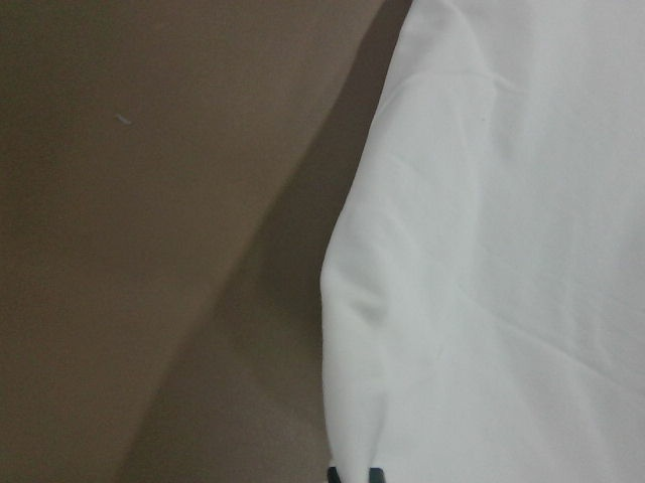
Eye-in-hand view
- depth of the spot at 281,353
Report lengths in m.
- Looks like 0.259 m.
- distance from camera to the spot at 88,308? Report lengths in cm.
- Estimated at 23.8 cm.
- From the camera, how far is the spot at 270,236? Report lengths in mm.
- I'd say 250 mm.
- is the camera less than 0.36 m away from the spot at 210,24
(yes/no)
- yes
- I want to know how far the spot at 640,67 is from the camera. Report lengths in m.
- It's about 0.270 m away.
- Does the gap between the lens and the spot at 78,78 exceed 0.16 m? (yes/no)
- yes
